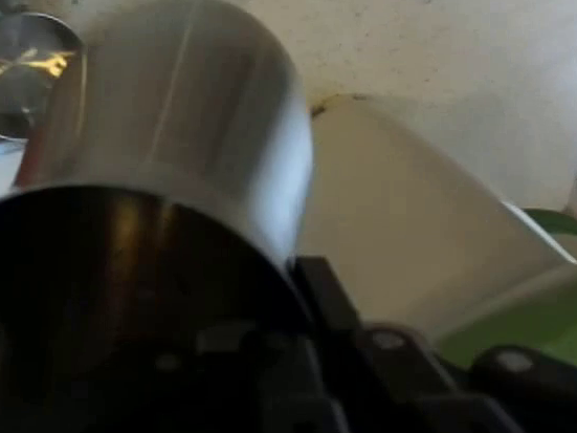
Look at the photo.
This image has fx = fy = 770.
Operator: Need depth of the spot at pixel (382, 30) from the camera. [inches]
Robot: About 19.5 inches.
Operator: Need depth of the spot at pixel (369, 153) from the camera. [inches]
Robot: About 19.2 inches.
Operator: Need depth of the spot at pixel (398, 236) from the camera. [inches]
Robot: About 17.5 inches.
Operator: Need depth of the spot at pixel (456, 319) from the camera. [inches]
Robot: About 15.8 inches.
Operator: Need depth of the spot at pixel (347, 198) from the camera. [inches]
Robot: About 18.5 inches.
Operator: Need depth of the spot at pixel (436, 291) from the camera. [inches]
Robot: About 16.4 inches.
